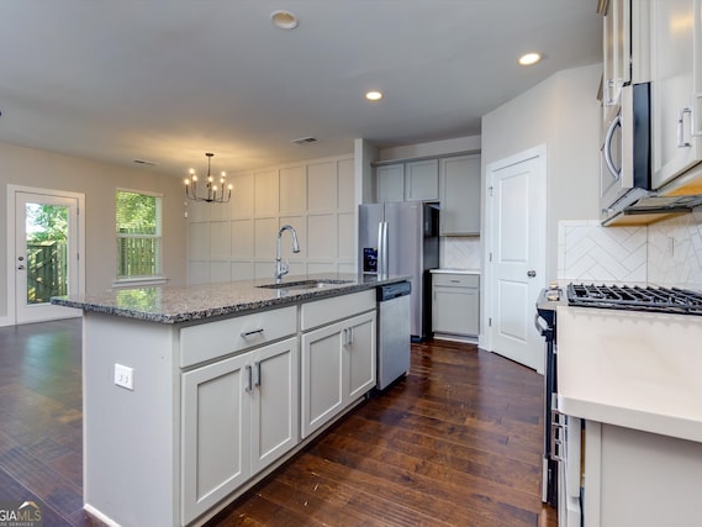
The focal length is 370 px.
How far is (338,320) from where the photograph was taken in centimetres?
232

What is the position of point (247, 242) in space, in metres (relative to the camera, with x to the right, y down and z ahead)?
(-1.97, -0.40, 7.07)

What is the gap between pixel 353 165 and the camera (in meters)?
5.80

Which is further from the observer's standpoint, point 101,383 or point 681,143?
point 101,383

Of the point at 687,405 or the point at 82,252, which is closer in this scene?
the point at 687,405

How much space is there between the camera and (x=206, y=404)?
56.9 inches

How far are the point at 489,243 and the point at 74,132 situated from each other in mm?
5372

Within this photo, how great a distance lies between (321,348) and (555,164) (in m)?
2.62

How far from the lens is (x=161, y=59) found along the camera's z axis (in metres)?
2.96

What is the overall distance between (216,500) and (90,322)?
911 mm

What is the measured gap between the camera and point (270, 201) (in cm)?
671

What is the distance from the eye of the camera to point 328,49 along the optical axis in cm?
283

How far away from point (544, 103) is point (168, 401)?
3713 mm

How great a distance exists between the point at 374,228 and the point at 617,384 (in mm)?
4218

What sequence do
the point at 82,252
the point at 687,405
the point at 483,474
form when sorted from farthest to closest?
the point at 82,252, the point at 483,474, the point at 687,405

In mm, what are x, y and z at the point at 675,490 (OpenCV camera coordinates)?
(546, 382, 606)

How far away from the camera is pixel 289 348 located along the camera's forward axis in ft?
6.16

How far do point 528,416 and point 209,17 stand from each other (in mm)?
3415

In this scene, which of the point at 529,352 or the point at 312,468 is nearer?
the point at 312,468

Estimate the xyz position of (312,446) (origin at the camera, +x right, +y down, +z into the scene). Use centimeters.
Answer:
(-22, 106, 215)

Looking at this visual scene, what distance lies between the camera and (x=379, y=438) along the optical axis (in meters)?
2.23

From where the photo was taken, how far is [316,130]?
4718mm

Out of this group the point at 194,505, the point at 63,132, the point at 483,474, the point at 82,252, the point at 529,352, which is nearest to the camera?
the point at 194,505
